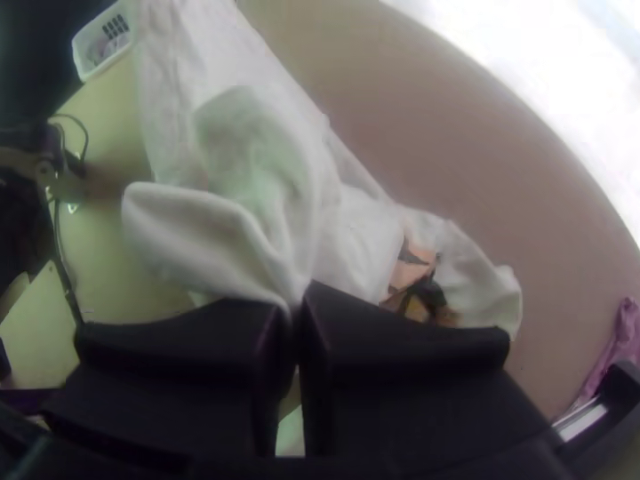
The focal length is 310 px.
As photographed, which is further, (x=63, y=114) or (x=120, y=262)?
(x=63, y=114)

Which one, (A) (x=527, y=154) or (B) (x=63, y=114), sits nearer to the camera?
(A) (x=527, y=154)

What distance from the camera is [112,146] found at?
41.4 centimetres

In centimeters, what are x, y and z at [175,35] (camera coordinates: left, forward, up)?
(7.5, 12.1, 10.7)

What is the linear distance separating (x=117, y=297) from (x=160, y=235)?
361 millimetres

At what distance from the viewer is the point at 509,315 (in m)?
0.304

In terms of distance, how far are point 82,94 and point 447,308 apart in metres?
0.782

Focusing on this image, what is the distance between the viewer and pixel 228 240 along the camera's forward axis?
0.084m

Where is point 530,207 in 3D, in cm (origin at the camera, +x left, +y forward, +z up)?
(-29.2, 34.8, 3.5)

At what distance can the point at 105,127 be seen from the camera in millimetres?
427

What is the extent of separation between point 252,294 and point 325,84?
0.415 m

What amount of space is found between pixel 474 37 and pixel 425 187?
0.378 meters

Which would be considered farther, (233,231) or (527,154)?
(527,154)

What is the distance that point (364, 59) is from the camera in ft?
1.387

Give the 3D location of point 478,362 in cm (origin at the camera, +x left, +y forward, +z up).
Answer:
(-2.5, 4.1, -2.0)

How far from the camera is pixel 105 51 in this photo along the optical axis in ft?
1.955

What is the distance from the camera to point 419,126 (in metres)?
0.386

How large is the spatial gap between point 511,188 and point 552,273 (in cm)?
13.2

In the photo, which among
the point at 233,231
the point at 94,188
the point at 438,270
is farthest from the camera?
the point at 94,188

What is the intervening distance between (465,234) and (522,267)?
0.312ft

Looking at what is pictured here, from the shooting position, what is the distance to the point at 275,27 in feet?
1.499

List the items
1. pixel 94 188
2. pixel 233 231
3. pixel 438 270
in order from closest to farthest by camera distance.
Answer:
pixel 233 231 < pixel 438 270 < pixel 94 188

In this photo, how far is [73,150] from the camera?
42.2cm
